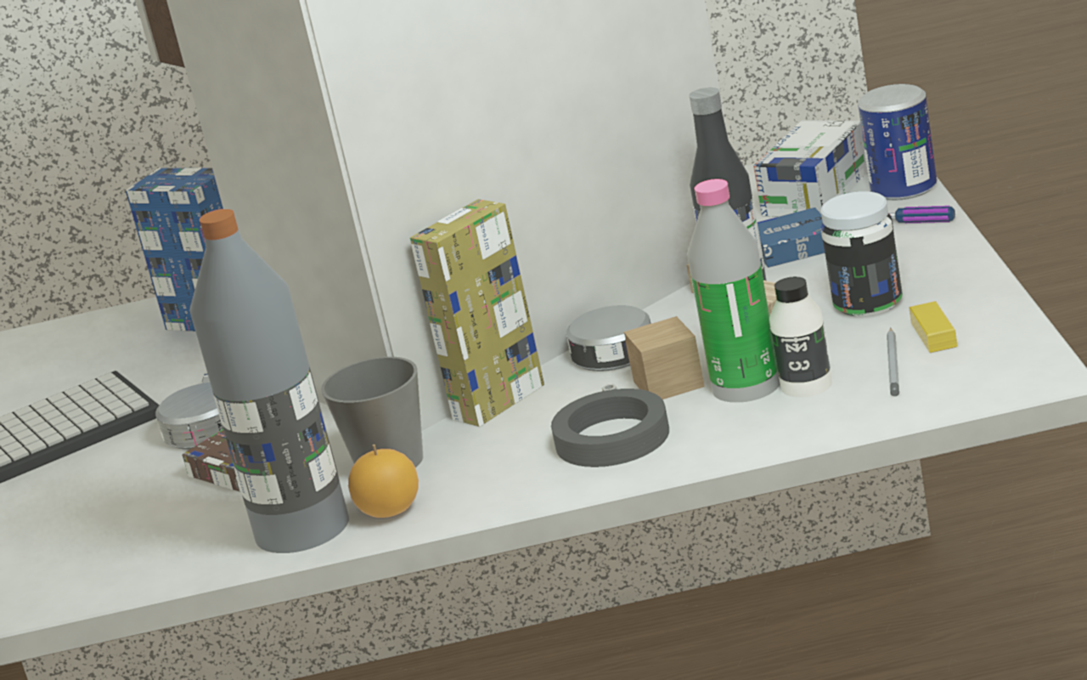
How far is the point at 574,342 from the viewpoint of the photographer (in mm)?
2258

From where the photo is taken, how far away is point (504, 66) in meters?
2.19

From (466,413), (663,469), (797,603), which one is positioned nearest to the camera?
(663,469)

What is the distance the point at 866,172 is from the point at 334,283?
0.70m

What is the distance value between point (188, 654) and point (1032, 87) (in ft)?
7.67

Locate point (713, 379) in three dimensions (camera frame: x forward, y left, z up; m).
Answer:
(2.147, -0.160, -0.037)

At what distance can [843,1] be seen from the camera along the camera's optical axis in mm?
2858

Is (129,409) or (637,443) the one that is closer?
(637,443)

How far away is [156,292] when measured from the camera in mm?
2553

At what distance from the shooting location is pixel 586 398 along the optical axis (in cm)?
215.6

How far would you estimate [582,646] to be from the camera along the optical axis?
3.10m

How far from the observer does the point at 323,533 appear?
2.04 metres

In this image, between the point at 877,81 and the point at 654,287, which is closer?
the point at 654,287

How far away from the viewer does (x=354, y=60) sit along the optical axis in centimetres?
207.5

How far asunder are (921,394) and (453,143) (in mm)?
498

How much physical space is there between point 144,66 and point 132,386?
54.5 cm

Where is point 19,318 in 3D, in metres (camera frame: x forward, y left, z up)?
(2.911, 0.667, 0.028)
